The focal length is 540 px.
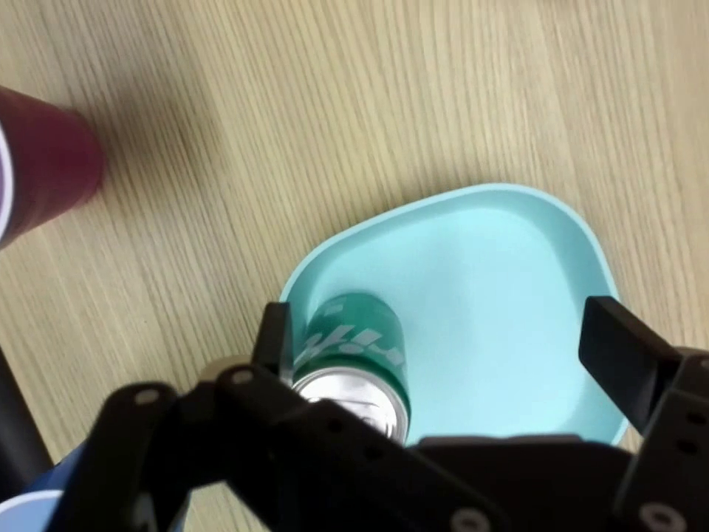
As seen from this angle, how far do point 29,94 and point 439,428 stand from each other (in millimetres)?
306

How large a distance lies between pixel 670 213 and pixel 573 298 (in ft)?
0.235

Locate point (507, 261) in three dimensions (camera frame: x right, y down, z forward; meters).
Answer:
(0.088, -0.003, 0.317)

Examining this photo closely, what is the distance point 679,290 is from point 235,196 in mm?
265

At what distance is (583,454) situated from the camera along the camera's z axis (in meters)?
0.097

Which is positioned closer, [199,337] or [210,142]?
[210,142]

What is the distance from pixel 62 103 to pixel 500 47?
9.47 inches

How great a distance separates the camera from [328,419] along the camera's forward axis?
0.095m

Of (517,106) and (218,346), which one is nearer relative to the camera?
(517,106)

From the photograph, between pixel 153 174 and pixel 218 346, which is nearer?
pixel 153 174

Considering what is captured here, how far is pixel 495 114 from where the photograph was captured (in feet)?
0.991

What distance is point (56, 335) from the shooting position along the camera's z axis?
319 mm

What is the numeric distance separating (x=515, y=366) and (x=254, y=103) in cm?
21.7

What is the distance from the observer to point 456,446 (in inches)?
3.88

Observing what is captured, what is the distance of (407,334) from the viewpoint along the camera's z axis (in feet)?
1.068

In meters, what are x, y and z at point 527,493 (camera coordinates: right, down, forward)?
(0.027, 0.036, 0.087)

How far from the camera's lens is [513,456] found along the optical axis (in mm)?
96

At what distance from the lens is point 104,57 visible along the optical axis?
28.8 cm

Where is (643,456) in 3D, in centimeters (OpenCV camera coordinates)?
(4.5, 3.0, 8.6)

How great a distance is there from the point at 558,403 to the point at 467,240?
118mm

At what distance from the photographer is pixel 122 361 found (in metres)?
0.324
